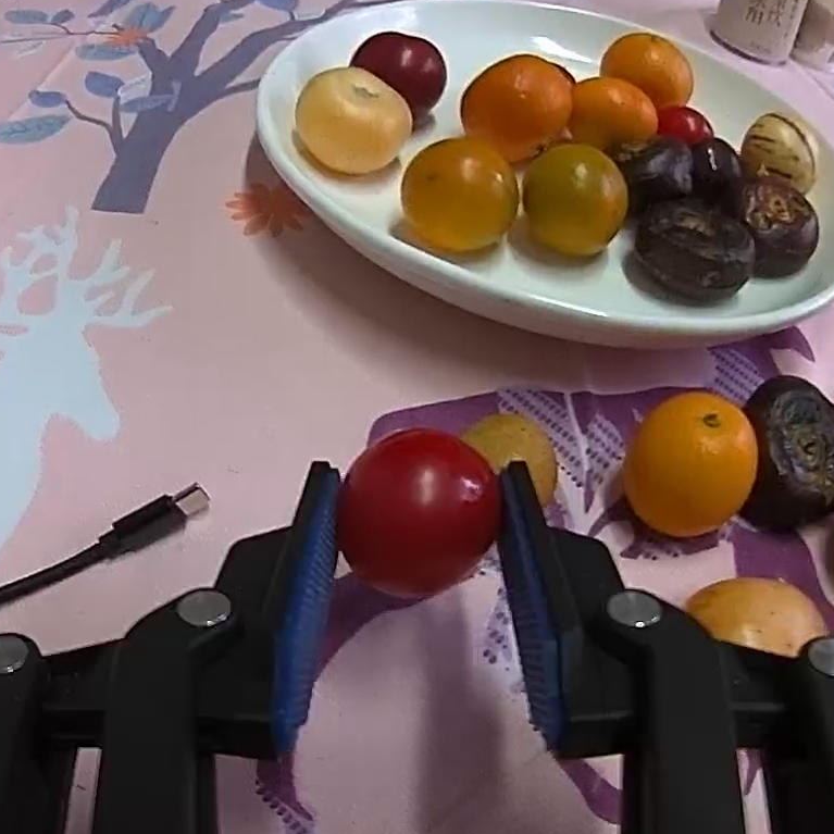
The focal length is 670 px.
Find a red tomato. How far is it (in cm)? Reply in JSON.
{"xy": [415, 518], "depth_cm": 10.5}
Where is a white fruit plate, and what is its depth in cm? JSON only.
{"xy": [567, 312], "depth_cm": 16.8}
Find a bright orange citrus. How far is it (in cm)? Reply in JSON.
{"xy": [694, 449], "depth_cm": 14.9}
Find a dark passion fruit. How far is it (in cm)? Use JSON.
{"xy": [808, 459], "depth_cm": 16.4}
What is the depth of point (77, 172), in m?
0.254
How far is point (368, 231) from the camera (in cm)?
18.3
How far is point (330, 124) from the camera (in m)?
0.231
